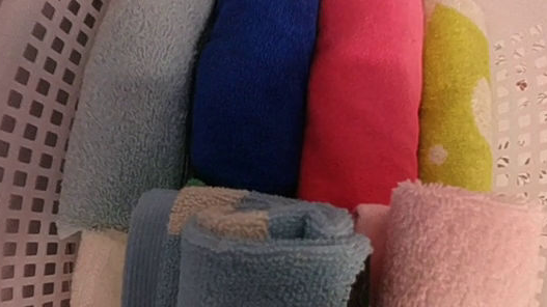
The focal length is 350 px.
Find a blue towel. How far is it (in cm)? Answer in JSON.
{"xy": [253, 71], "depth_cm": 14.2}
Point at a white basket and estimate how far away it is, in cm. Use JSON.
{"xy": [18, 110], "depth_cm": 11.4}
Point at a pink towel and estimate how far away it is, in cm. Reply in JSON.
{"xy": [366, 74], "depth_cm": 15.0}
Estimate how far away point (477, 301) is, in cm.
9.2
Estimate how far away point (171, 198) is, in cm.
11.3
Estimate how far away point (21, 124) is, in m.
0.117
